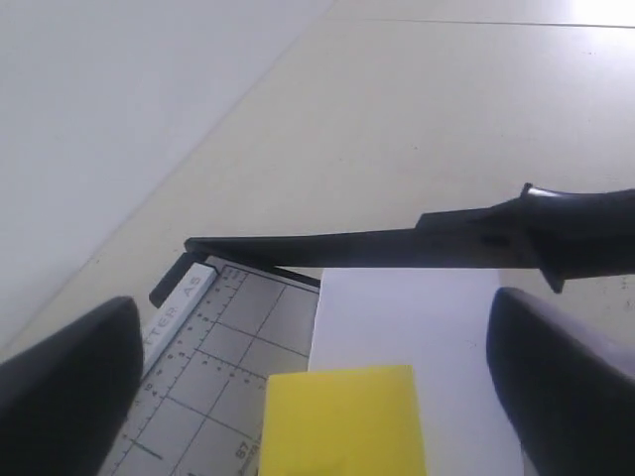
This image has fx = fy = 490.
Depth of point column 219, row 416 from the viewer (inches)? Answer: 10.4 inches
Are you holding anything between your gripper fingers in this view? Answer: nothing that can be seen
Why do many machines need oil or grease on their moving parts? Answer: Lubrication reduces friction, so the parts move smoothly and wear out more slowly.
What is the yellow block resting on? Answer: a white sheet
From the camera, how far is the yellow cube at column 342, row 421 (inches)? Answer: 7.5 inches
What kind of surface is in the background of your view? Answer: a plain, pale beige surface
